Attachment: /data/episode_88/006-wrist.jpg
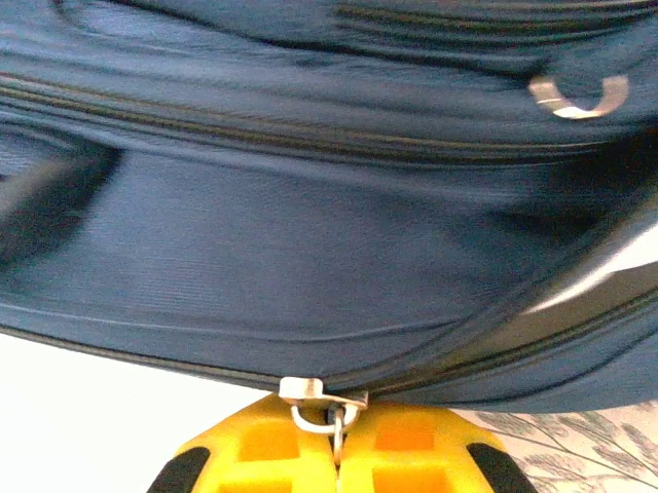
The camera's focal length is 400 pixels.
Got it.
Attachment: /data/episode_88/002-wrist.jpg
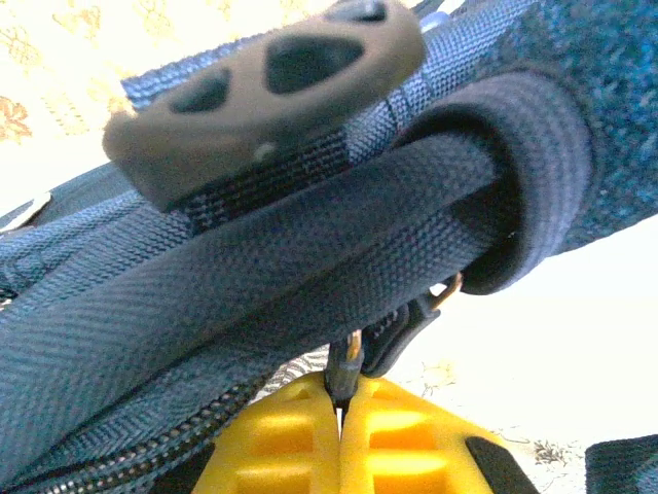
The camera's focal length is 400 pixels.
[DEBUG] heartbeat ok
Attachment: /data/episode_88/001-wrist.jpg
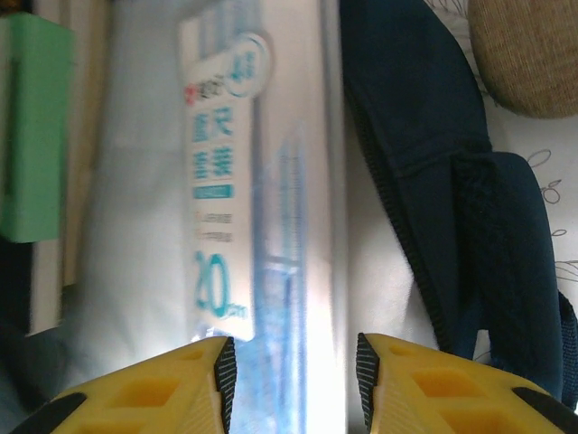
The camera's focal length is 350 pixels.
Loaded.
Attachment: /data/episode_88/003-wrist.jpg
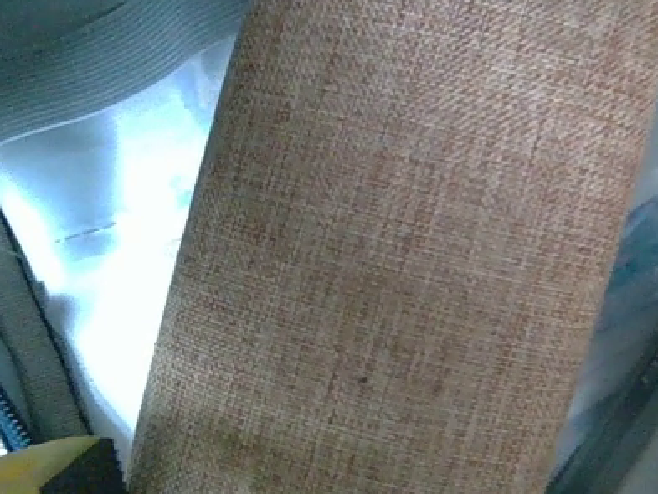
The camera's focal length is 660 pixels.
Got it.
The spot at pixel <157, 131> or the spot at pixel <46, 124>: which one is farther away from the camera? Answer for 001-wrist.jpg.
the spot at pixel <157, 131>
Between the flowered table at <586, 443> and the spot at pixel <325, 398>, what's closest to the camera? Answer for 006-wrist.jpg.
the spot at pixel <325, 398>
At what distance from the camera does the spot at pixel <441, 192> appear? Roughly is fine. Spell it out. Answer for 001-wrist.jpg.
nine centimetres
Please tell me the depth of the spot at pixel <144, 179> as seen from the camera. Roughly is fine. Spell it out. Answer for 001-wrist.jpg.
eighteen centimetres
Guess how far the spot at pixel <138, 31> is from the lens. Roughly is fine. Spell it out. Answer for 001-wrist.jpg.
eighteen centimetres
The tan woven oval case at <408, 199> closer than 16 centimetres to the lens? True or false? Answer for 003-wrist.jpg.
true
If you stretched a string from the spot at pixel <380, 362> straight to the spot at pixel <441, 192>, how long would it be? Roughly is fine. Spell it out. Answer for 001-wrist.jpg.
five centimetres
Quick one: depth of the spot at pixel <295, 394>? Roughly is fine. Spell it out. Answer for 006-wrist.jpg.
seven centimetres
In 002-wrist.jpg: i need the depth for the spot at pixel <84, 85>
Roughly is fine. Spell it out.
forty-four centimetres
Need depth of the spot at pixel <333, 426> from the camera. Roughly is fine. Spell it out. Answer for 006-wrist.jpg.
seven centimetres
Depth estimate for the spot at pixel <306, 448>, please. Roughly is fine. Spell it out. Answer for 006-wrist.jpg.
six centimetres
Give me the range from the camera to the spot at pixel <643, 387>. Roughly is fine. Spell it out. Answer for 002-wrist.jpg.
nineteen centimetres
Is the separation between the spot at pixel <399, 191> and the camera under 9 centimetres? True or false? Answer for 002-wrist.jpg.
true
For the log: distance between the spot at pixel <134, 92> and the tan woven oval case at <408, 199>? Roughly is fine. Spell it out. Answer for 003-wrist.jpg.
eleven centimetres
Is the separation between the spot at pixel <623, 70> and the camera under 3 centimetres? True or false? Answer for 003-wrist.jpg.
false
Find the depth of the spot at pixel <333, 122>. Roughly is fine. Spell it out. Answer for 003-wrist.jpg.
nine centimetres
